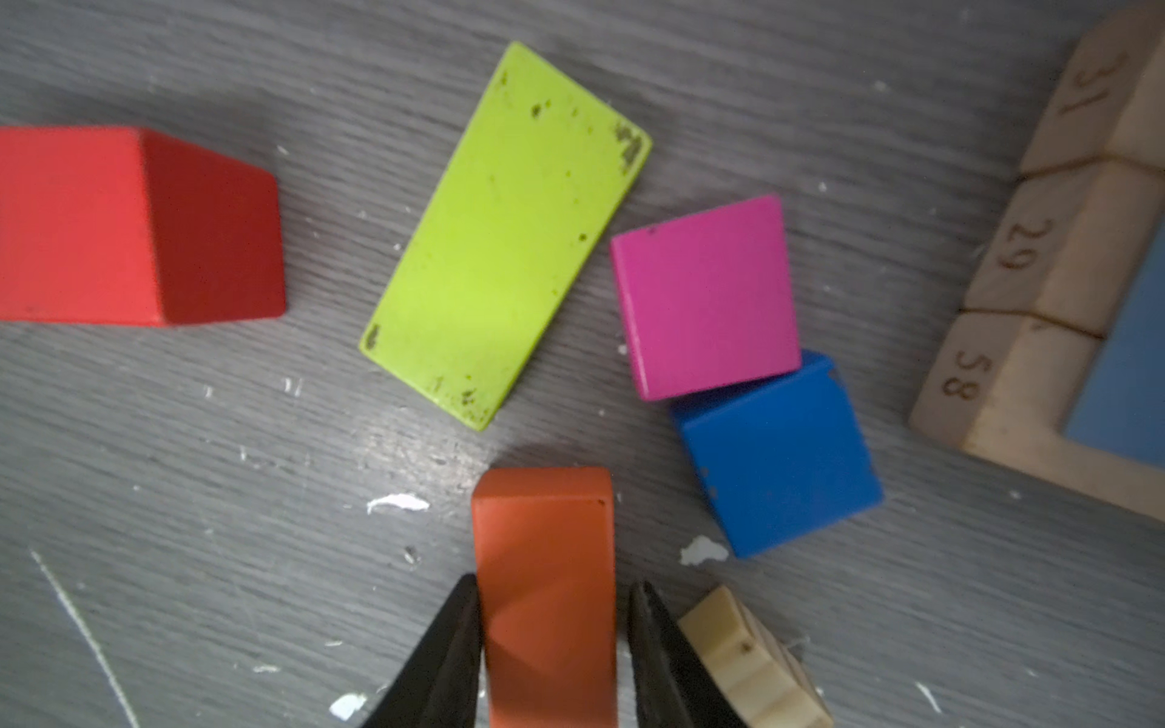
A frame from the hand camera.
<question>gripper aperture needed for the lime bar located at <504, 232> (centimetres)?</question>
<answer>3.0 centimetres.</answer>
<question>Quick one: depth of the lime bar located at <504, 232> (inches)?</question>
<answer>3.0 inches.</answer>
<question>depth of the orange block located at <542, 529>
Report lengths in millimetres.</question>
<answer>80 millimetres.</answer>
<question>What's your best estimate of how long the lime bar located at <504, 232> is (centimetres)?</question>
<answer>6.1 centimetres.</answer>
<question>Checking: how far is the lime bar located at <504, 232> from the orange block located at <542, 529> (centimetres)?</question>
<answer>5.4 centimetres.</answer>
